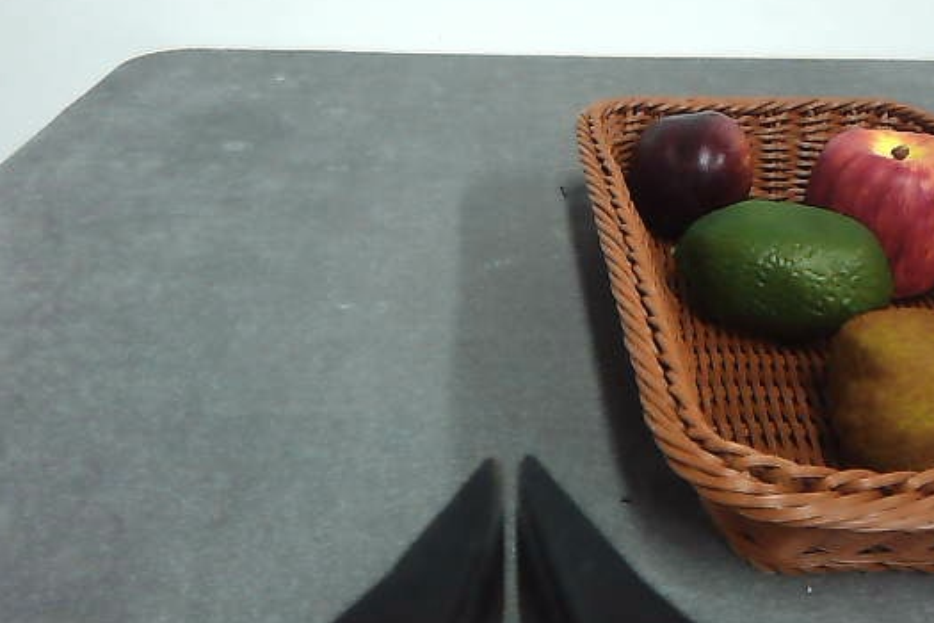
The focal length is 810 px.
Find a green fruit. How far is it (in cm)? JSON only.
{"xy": [781, 264], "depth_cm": 31.7}
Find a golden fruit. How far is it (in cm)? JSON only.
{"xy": [924, 392], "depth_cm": 25.9}
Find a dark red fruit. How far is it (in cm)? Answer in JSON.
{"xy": [691, 166], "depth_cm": 38.5}
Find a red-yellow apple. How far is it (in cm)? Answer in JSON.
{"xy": [897, 198], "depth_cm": 33.7}
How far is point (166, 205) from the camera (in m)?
0.446
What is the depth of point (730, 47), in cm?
70.4
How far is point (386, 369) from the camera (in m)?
0.332
